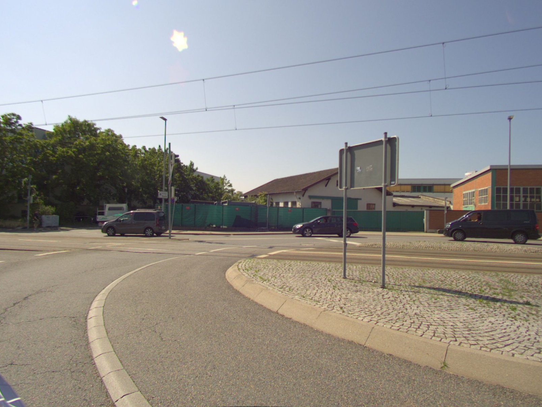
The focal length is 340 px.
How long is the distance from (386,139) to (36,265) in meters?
10.1

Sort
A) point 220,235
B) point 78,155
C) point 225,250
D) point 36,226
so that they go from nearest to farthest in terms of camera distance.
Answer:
1. point 225,250
2. point 220,235
3. point 36,226
4. point 78,155

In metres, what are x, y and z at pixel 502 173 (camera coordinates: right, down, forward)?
(19.76, -2.52, 29.97)

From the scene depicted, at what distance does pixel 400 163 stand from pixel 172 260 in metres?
7.96

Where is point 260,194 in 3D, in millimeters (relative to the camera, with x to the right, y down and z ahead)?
(-1550, -1208, 49558)

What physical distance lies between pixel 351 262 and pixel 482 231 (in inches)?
522

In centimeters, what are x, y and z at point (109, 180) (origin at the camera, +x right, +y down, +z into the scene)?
(-1955, -265, 3996)

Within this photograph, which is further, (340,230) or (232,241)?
(340,230)

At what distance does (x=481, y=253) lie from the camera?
49.5 ft

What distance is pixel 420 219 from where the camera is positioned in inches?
1189

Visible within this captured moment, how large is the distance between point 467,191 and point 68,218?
4233 centimetres

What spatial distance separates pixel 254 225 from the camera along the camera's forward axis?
94.6 ft

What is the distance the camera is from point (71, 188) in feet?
121

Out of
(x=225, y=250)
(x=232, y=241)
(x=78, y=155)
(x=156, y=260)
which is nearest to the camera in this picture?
(x=156, y=260)

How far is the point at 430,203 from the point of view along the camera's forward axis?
57.8 meters

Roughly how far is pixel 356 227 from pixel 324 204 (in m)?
18.4

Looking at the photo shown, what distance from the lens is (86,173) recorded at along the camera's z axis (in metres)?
35.7

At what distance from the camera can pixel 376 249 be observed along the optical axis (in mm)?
15887

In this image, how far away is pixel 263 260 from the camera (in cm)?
1167

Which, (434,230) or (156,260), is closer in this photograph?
(156,260)

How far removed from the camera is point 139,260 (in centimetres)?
1114

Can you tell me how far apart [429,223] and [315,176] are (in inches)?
777

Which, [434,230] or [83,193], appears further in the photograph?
[83,193]
